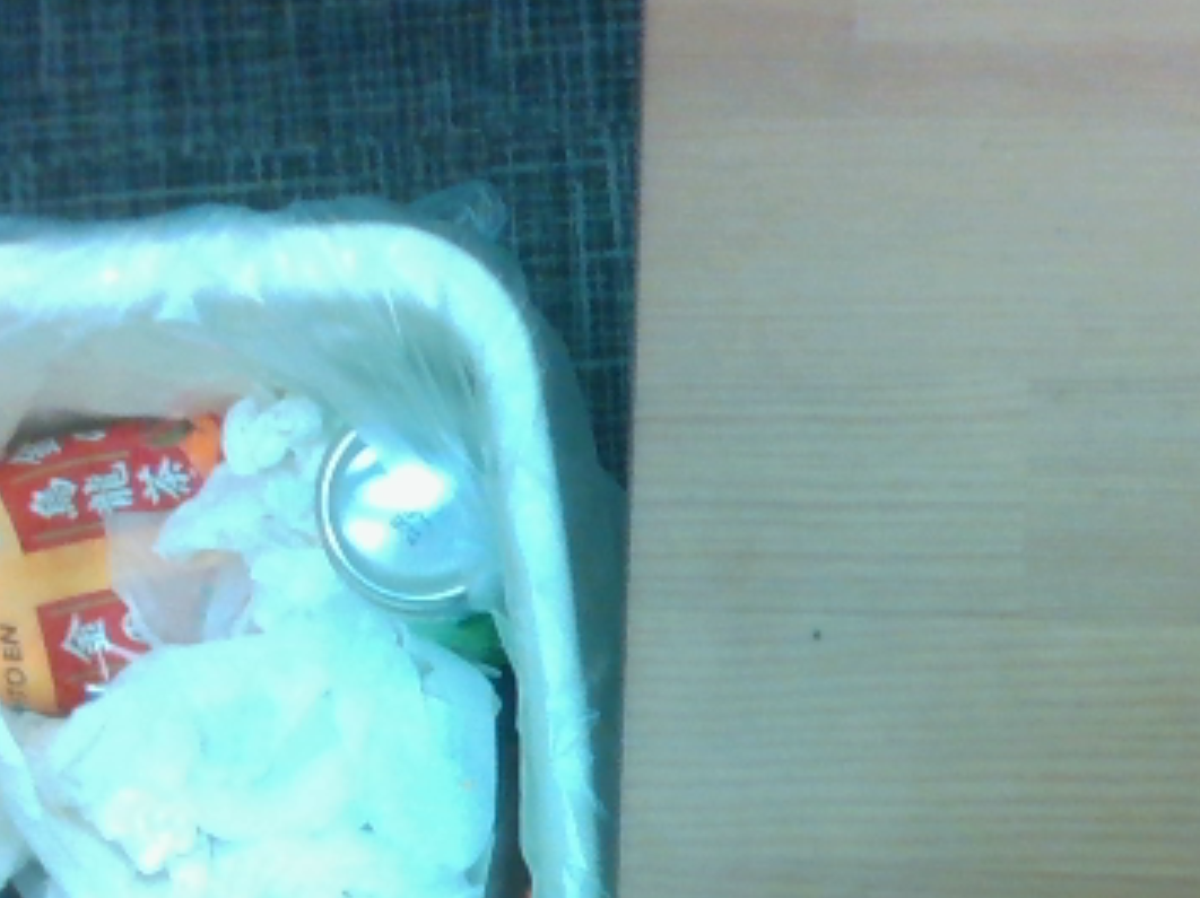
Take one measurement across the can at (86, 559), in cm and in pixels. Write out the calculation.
Real size ≈ 6.5 cm
Opposite edges: (60, 436), (111, 672)
Size in pixels = √((111 - 60)² + (672 - 436)²) = 241 px
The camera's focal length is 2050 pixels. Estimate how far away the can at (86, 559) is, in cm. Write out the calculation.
Depth = focal length · real size / size in pixels = 2050 · 6.5 / 241 = 55.3 cm
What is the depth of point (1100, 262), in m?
0.35
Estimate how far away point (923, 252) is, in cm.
35.1
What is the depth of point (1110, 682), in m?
0.35
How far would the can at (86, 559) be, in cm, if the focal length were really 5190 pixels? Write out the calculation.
Depth = focal length · real size / size in pixels = 5190 · 6.5 / 241 = 140.0 cm
